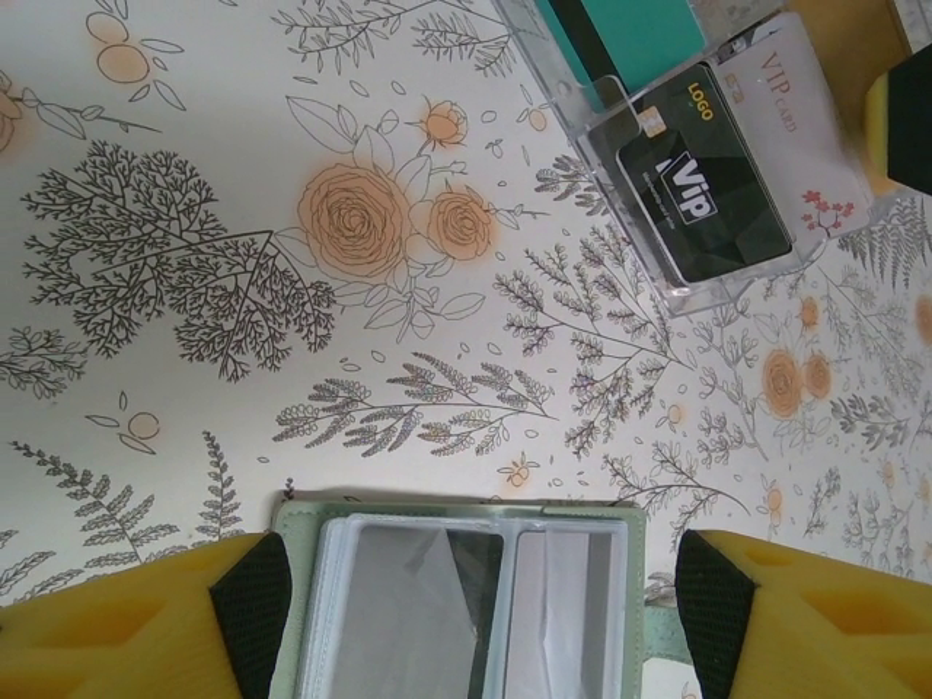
Operator: Gust hitting the whitish VIP card @ (775, 88) on its centre-facing side: would it move left or right in the photo?
1: right
2: left
Robot: 1
Operator: Hit the glossy black VIP card @ (690, 168) from its right side, as seen in the image: would it move toward the picture's middle?
1: yes
2: no
Robot: 1
Operator: If the gripper's lateral error is its position minus the glossy black VIP card @ (690, 168)'s, with leftward positive in the camera view, is that error positive or negative?
1: positive
2: negative
Robot: 1
